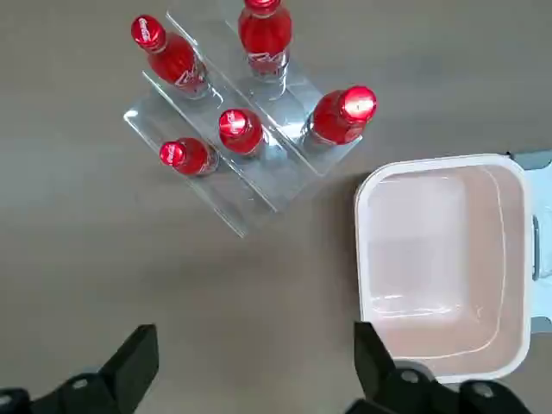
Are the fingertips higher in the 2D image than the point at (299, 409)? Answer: yes
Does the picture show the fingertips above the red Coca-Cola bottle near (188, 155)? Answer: no
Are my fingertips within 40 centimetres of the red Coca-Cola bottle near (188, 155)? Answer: yes
